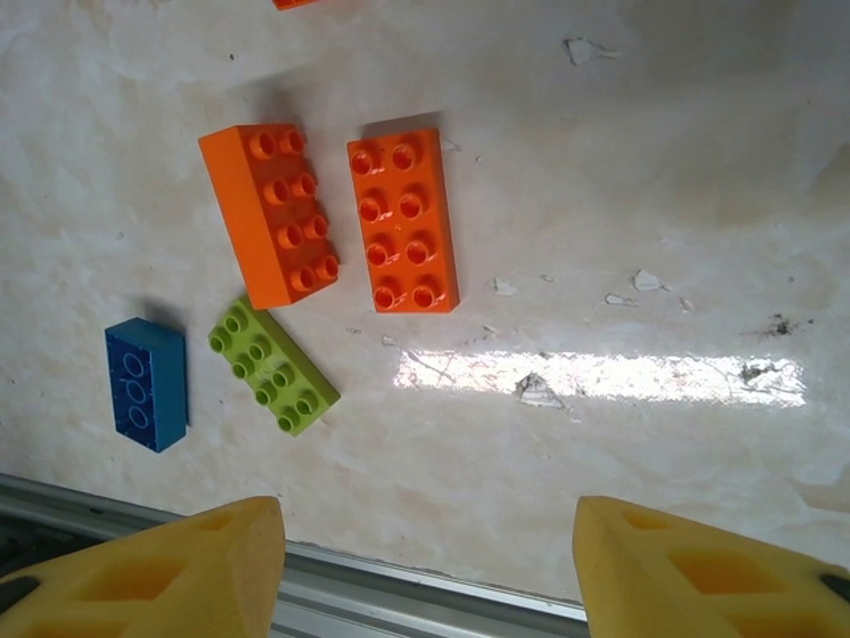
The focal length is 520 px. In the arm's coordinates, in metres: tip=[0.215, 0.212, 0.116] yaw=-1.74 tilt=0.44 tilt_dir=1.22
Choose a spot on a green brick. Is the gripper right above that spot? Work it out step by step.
Green brick: pixel (263, 355)
Spot straight below the gripper: (556, 323)
Error right in the image ~ -0.122 m
Error up in the image ~ -0.030 m
Image right, in the arm's axes = (cos(yaw), sin(yaw)) = (cos(-1.74), sin(-1.74)) = (-0.168, -0.986)
Image up, in the arm's axes = (-sin(yaw), cos(yaw)) = (0.986, -0.168)
Move = error right * image right + error up * image up = -0.122 * (-0.168, -0.986) + (-0.030) * (0.986, -0.168) = (-0.009, 0.125) m
New position = tip + move = (0.215, 0.212) + (-0.009, 0.125) = (0.206, 0.337) m
Length of the move = sqrt((-0.009)**2 + 0.125**2) = 0.125 m
Lined up (within 0.02 m)? 0.125 >= 0.02, so no
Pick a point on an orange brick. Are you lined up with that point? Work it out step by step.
Orange brick: pixel (263, 180)
Spot straight below the gripper: (556, 323)
Error right in the image ~ -0.099 m
Error up in the image ~ 0.047 m
Image right, in the arm's axes = (cos(yaw), sin(yaw)) = (cos(-1.74), sin(-1.74)) = (-0.168, -0.986)
Image up, in the arm's axes = (-sin(yaw), cos(yaw)) = (0.986, -0.168)
Move = error right * image right + error up * image up = -0.099 * (-0.168, -0.986) + 0.047 * (0.986, -0.168) = (0.063, 0.090) m
New position = tip + move = (0.215, 0.212) + (0.063, 0.090) = (0.278, 0.302) m
Length of the move = sqrt(0.063**2 + 0.090**2) = 0.110 m
Lined up (within 0.02 m)? 0.110 >= 0.02, so no
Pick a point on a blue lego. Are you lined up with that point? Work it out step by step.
Blue lego: pixel (146, 352)
Spot straight below the gripper: (556, 323)
Error right in the image ~ -0.189 m
Error up in the image ~ -0.038 m
Image right, in the arm's axes = (cos(yaw), sin(yaw)) = (cos(-1.74), sin(-1.74)) = (-0.168, -0.986)
Image up, in the arm's axes = (-sin(yaw), cos(yaw)) = (0.986, -0.168)
Move = error right * image right + error up * image up = -0.189 * (-0.168, -0.986) + (-0.038) * (0.986, -0.168) = (-0.006, 0.193) m
New position = tip + move = (0.215, 0.212) + (-0.006, 0.193) = (0.209, 0.405) m
Length of the move = sqrt((-0.006)**2 + 0.193**2) = 0.193 m
Lined up (within 0.02 m)? 0.193 >= 0.02, so no
